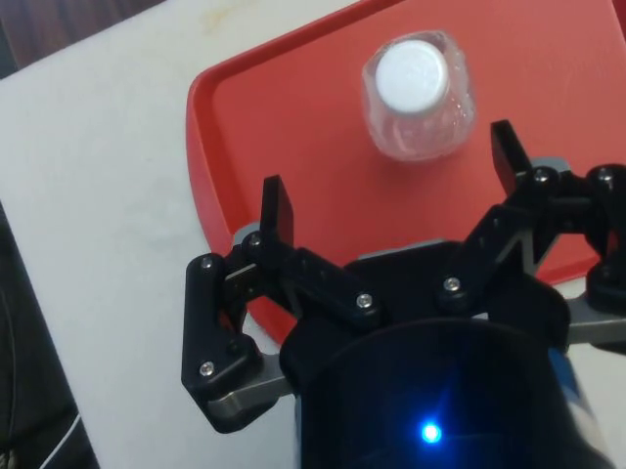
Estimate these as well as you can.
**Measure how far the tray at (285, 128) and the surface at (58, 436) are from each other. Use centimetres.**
~127.9 cm

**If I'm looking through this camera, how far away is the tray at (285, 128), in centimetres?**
~51.1 cm

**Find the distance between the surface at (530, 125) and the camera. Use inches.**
~18.5 in

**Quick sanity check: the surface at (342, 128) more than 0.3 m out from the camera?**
yep

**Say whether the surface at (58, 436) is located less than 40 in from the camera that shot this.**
nope

